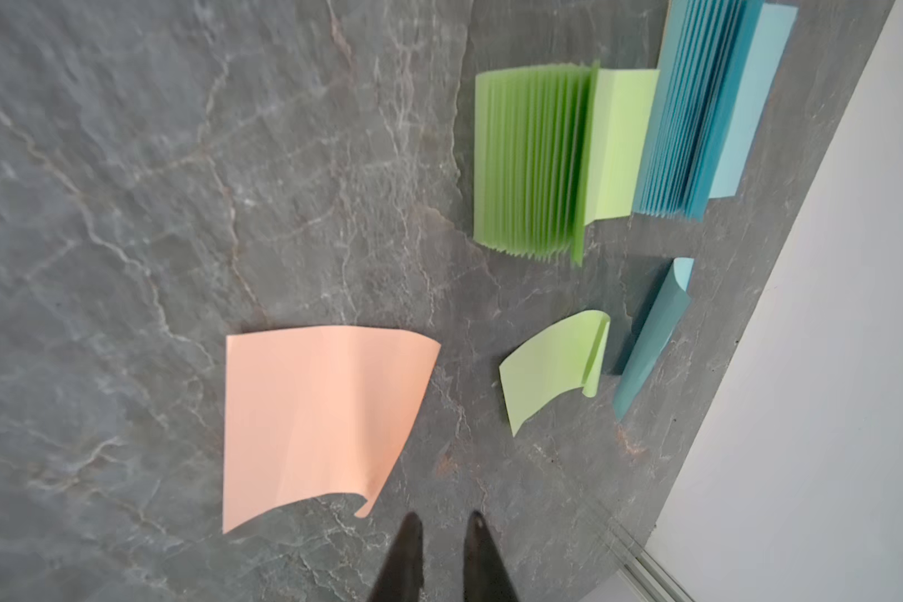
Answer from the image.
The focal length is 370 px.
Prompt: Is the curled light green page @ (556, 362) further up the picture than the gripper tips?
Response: Yes.

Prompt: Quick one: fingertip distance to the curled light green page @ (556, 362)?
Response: Roughly 13.1 centimeters.

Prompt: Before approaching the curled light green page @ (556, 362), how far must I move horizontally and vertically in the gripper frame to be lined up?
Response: Right by 6.3 centimeters and down by 2.1 centimeters.

